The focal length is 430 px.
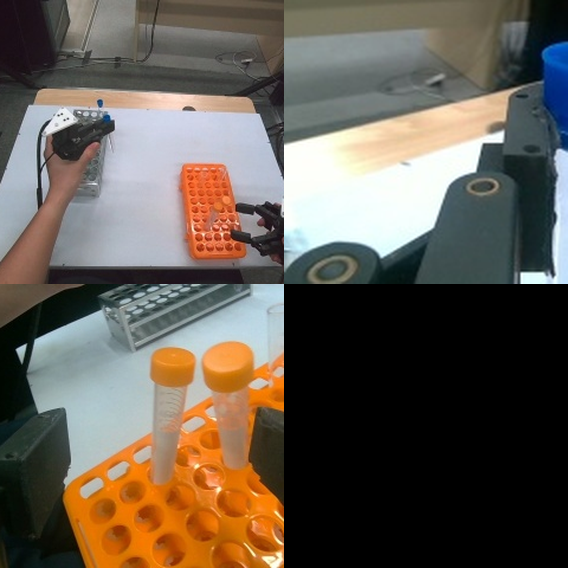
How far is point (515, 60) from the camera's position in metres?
1.986

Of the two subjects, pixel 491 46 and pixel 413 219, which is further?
pixel 491 46

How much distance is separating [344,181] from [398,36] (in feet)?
7.332

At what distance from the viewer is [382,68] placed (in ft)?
7.087

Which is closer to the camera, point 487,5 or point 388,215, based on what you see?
point 388,215

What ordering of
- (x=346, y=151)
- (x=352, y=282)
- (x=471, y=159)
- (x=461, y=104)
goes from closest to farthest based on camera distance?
(x=352, y=282)
(x=471, y=159)
(x=346, y=151)
(x=461, y=104)

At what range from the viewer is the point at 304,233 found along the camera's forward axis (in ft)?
1.109

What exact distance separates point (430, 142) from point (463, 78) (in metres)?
1.696

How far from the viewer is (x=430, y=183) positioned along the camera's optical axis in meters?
0.391

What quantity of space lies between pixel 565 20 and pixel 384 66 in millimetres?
1012

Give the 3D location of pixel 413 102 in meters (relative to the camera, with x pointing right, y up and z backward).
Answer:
(-0.041, 0.171, -1.901)

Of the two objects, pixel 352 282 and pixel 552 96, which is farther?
pixel 552 96

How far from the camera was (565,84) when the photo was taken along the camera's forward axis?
0.297 feet

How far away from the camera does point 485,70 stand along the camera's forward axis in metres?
1.994

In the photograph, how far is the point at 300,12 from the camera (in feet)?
4.935

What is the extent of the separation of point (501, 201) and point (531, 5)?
1540mm

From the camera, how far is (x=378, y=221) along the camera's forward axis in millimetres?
351

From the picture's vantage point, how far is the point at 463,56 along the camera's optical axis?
2125mm

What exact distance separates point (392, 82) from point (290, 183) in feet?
5.454

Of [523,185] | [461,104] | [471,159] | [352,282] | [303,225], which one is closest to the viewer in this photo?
[352,282]

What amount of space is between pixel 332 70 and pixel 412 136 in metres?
1.690

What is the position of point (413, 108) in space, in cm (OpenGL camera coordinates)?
(-4.0, 14.2, -185.6)

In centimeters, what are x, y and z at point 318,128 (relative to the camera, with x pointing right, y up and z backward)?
(-37.0, 5.4, -169.3)
